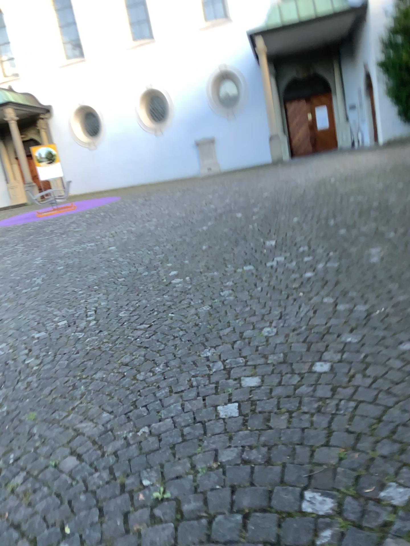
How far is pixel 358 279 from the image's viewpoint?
321 centimetres

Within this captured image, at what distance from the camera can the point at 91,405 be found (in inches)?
97.6

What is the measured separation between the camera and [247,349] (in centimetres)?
264

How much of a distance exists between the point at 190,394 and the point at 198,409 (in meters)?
0.17

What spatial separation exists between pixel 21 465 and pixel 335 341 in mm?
1676

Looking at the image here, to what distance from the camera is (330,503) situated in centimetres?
147

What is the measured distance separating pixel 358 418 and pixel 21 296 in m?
4.06

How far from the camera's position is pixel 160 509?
1.62 m

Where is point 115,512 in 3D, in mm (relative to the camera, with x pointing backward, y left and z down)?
(-1661, 325, 897)

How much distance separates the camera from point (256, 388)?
87.4 inches

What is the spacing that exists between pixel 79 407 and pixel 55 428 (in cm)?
19

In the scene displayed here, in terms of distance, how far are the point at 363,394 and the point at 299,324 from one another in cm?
85

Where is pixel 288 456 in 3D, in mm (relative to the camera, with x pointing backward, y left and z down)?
(-1712, -318, 715)

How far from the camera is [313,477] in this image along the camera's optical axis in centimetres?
159

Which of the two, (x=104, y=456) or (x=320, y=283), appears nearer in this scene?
(x=104, y=456)

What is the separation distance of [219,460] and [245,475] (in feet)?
0.48

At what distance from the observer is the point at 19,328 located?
397 centimetres

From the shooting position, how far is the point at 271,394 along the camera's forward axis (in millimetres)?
2135

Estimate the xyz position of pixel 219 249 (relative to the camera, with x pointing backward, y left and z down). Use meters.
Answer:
(-4.97, -0.17, -0.19)
